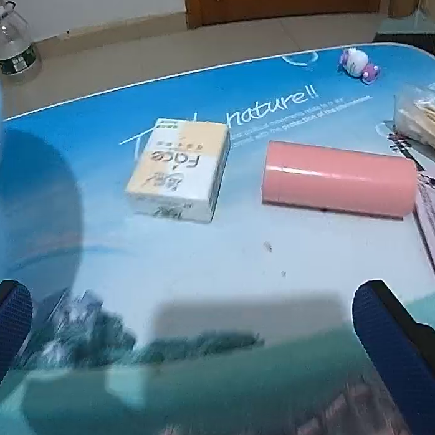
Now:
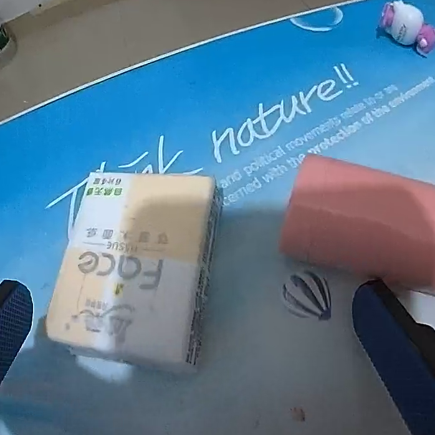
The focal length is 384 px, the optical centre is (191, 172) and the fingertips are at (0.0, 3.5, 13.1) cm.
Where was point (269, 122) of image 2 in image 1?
[261, 111]
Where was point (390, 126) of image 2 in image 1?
[334, 120]
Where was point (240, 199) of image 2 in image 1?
[240, 146]
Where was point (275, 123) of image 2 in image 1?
[264, 111]
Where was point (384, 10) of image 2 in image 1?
[342, 54]
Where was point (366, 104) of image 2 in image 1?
[321, 107]
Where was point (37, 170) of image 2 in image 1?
[111, 125]
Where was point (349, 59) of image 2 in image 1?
[317, 82]
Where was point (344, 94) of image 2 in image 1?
[309, 100]
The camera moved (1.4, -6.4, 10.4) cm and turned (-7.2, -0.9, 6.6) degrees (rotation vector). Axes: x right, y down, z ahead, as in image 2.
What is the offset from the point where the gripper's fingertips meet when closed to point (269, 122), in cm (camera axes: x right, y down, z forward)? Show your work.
Same point in image 1: (261, 111)
Lens distortion: small
With the camera's turn undone = (261, 111) rotated by (7.2, 0.9, -6.6) degrees = (259, 52)
Disparity in y = 52 - 122 = -70 px
Pixels from centre = 52 - 172 = -120 px
Depth = (focal length × move down - pixels from centre × move ahead) / disparity = (384 × (-6.4) - (-120) × 10.4) / (-70) = (-2457.6 - (-1248)) / (-70) = -1209.6 / (-70) = 17.3 cm
Right of the camera = (x - centre x) × depth / focal length = (269 - 191) × 17.3 / 384 = 3.5 cm
Down from the camera = (y - centre y) × depth / focal length = (122 - 172) × 17.3 / 384 = -2.3 cm
From the fingertips = (right, down, depth) - fingertips = (3.5, -2.3, 17.3) - (0.0, 3.5, 13.1) = (3.5, -5.8, 4.2) cm
Between the fingers? no
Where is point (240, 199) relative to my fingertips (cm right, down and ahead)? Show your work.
Same point in image 1: (240, 146)
Lens distortion: small
With the camera's turn undone = (240, 146) rotated by (7.2, 0.9, -6.6) degrees = (241, 91)
Disparity in y = 91 - 199 = -108 px
Pixels from centre = 91 - 172 = -81 px
Depth = (focal length × move down - pixels from centre × move ahead) / disparity = (384 × (-6.4) - (-81) × 10.4) / (-108) = (-2457.6 - (-842.4)) / (-108) = -1615.2 / (-108) = 15.0 cm
Right of the camera = (x - centre x) × depth / focal length = (240 - 191) × 15.0 / 384 = 1.9 cm
Down from the camera = (y - centre y) × depth / focal length = (199 - 172) × 15.0 / 384 = 1.1 cm
From the fingertips = (right, down, depth) - fingertips = (1.9, 1.1, 15.0) - (0.0, 3.5, 13.1) = (1.9, -2.4, 1.9) cm
Between the fingers? no
